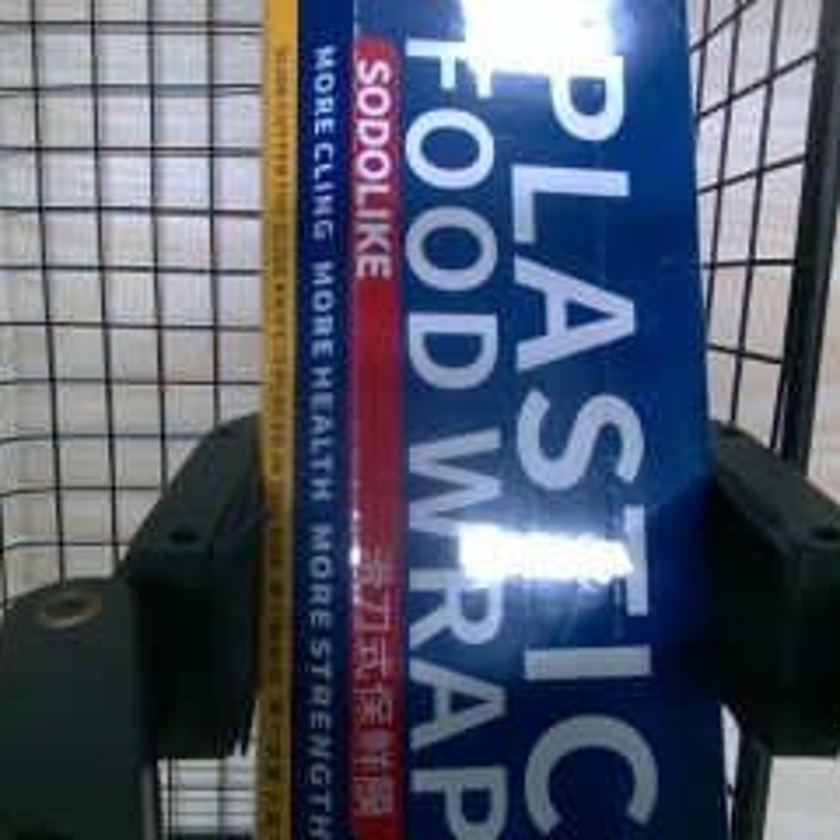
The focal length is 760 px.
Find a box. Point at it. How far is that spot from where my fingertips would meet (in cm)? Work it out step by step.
Where the fingertips would meet: at (460, 470), depth ≈ 11.4 cm
Box: at (491, 705), depth ≈ 7.4 cm
Forward = object depth - fingertip depth = 7.4 - 11.4 = -4.0 cm
Right of the fingertips ≈ 0.0 cm
Down from the fingertips ≈ 2.0 cm
Total distance = √(forward² + right² + down²) = √((-4.0)² + 0.0² + 2.0²) = 4.5 cm
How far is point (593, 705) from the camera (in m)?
0.08
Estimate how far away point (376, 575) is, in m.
0.07
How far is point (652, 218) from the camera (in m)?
0.08
